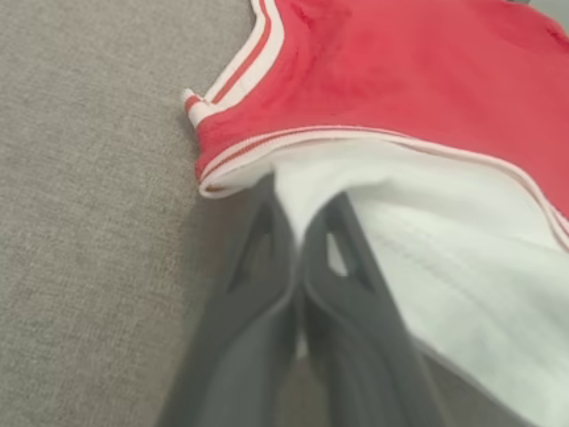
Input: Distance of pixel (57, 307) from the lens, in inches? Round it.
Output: approximately 7 in
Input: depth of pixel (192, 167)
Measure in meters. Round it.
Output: approximately 0.24 m
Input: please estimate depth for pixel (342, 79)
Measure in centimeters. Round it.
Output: approximately 28 cm
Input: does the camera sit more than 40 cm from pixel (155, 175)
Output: no
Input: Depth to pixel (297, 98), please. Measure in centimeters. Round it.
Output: approximately 27 cm
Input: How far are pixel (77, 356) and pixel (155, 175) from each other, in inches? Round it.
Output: approximately 3 in
